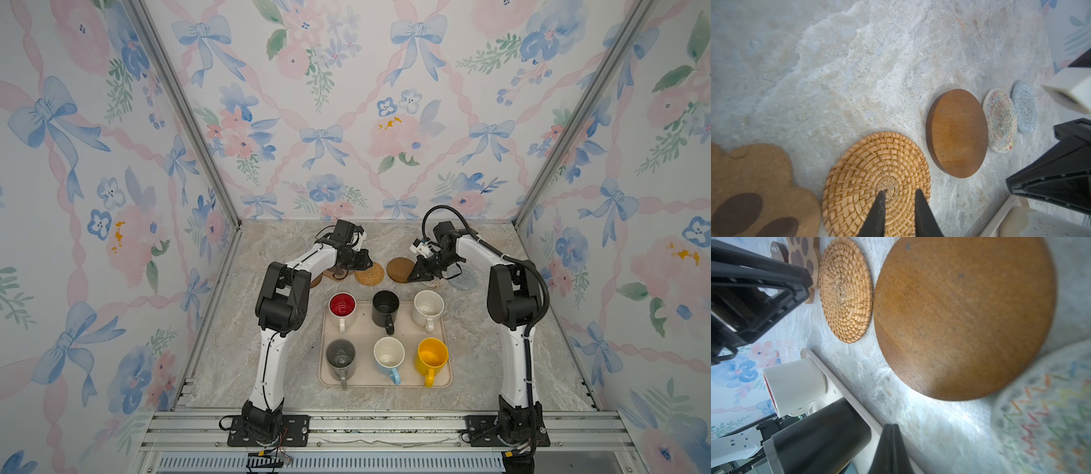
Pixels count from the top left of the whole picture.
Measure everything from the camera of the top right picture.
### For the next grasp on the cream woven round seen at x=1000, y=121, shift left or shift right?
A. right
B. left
A. right

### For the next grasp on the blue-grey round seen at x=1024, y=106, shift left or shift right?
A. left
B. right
B. right

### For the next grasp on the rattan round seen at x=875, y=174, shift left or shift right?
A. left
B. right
A. left

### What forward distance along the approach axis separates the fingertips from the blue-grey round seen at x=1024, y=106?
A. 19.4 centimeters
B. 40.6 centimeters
A. 19.4 centimeters

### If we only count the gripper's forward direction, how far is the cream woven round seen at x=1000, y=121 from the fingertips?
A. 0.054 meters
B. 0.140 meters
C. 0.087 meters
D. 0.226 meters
B. 0.140 meters

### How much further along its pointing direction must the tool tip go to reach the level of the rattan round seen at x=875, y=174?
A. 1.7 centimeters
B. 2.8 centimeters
B. 2.8 centimeters

